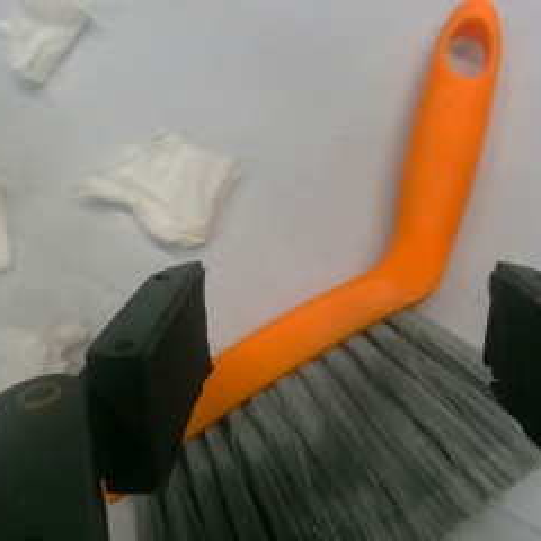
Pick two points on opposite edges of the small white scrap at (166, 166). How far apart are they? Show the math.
Actual size ~ 3.3 cm
Opposite edges: (140, 218), (181, 138)
Apparent size = sqrt((181 - 140)**2 + (218 - 138)**2) = 90 px
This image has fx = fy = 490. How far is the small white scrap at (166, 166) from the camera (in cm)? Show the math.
Distance from the camera = focal length * actual size / apparent size = 490 * 3.3 / 90 = 18.0 cm
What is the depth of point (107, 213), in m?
0.176
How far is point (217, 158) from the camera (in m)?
0.174
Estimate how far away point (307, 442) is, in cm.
14.0
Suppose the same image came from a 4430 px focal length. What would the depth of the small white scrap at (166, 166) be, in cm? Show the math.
Distance from the camera = focal length * actual size / apparent size = 4430 * 3.3 / 90 = 162.4 cm
